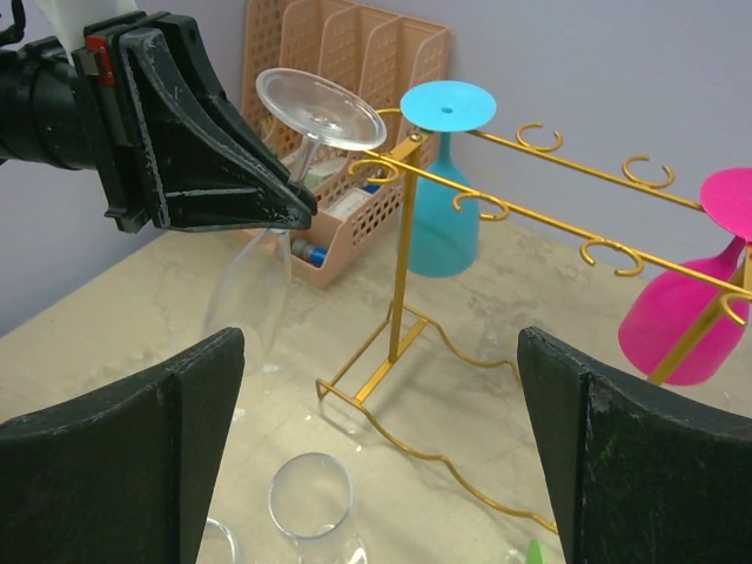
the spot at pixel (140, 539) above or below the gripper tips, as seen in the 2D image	below
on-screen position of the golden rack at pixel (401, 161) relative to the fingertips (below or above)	above
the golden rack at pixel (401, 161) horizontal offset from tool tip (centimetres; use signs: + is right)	+1.3
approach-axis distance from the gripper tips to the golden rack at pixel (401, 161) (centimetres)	18.7
